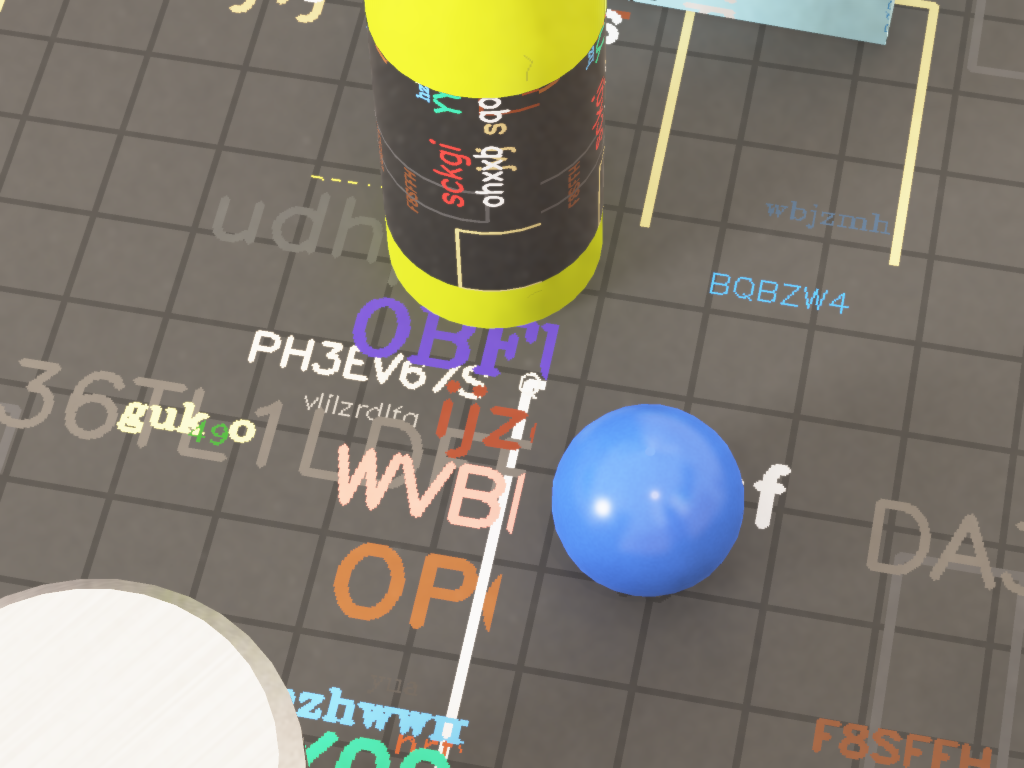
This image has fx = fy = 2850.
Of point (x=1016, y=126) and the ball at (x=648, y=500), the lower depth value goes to the ball at (x=648, y=500).
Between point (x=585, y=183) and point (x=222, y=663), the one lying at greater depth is point (x=585, y=183).
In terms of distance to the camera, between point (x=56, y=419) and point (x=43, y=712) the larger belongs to point (x=56, y=419).
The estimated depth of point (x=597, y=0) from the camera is 22.1 inches.
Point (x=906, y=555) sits 23.8 inches from the camera.
